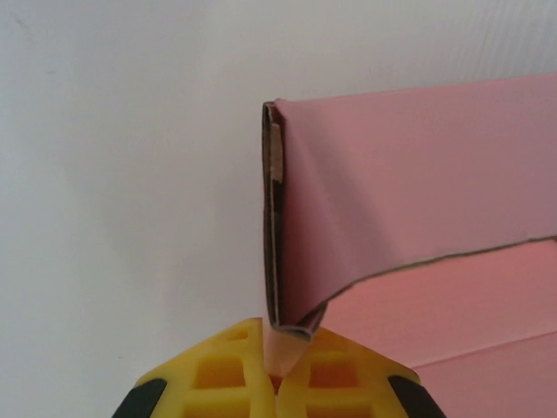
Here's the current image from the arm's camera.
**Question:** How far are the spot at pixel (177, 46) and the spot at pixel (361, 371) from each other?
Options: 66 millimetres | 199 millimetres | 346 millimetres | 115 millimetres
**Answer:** 199 millimetres

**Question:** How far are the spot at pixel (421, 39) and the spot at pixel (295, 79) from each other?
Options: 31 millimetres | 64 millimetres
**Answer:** 64 millimetres

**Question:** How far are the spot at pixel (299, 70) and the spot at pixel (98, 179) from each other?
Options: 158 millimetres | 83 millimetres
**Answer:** 158 millimetres

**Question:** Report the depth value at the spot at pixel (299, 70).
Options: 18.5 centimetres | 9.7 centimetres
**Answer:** 18.5 centimetres

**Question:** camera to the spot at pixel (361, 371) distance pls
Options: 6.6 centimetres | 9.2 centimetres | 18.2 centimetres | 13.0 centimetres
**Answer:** 6.6 centimetres

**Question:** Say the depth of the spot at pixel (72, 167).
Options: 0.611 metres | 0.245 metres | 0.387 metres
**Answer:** 0.245 metres

